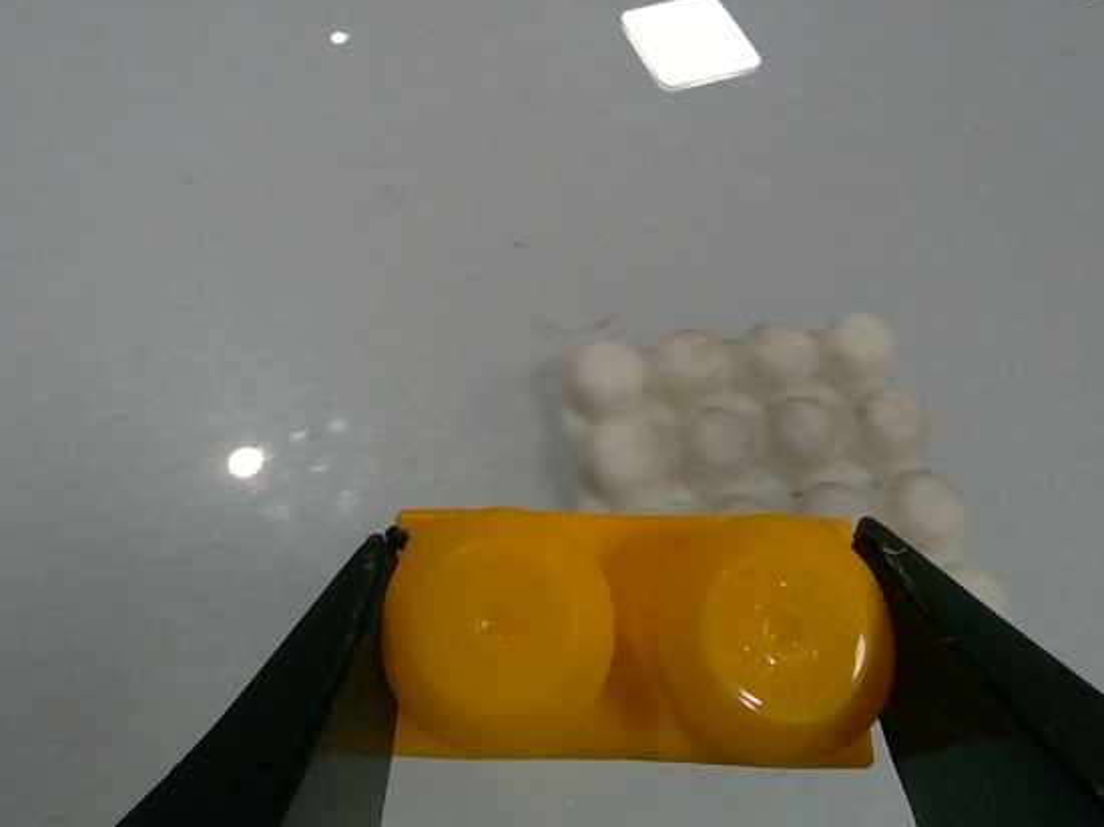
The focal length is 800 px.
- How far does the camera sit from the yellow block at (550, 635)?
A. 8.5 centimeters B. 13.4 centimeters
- A.
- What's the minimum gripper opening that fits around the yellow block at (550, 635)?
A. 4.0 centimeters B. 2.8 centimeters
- B.
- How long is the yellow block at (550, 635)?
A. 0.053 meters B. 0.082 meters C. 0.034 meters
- A.
